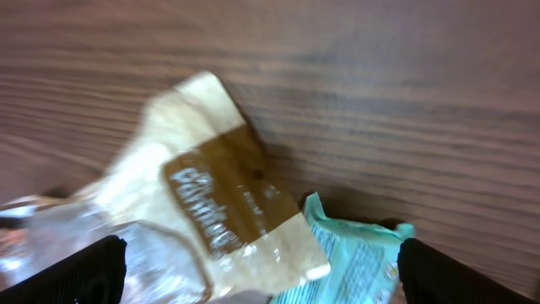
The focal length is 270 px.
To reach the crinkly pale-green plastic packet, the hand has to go right.
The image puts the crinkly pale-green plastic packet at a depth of 0.17 metres.
